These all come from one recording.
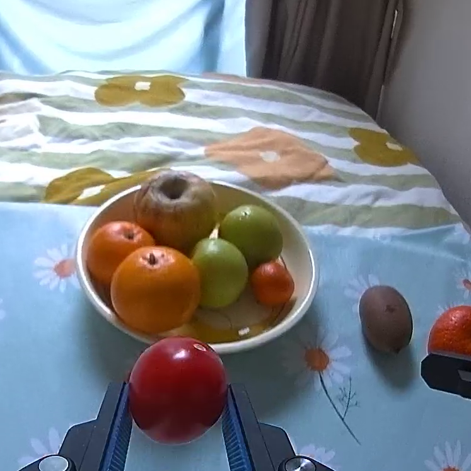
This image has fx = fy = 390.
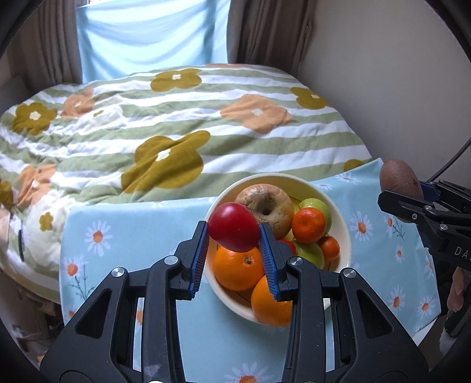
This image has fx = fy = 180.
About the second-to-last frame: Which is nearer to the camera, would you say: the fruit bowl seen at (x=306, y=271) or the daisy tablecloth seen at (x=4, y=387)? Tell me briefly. The daisy tablecloth is the nearer one.
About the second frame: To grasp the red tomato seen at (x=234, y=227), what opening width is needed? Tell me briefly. About 0.035m across.
